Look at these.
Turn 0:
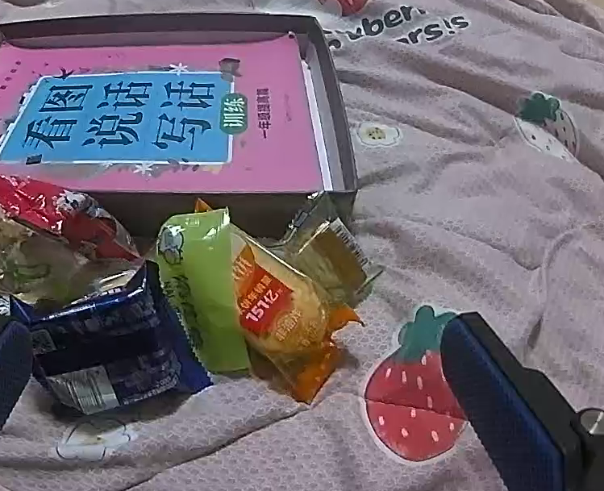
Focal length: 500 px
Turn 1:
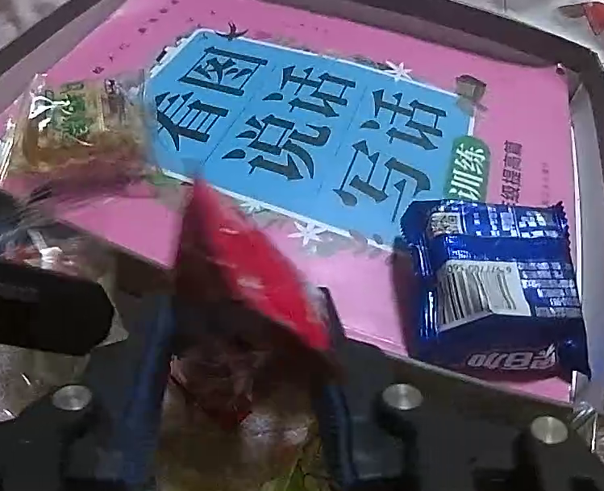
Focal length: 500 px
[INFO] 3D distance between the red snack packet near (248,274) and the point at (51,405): 0.042m
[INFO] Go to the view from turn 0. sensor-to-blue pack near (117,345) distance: 0.185m
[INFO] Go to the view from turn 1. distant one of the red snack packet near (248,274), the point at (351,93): the point at (351,93)
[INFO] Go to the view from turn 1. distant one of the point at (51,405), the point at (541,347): the point at (541,347)
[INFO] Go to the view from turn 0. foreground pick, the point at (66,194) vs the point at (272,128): the point at (66,194)
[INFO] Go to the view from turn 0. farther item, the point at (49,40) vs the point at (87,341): the point at (49,40)
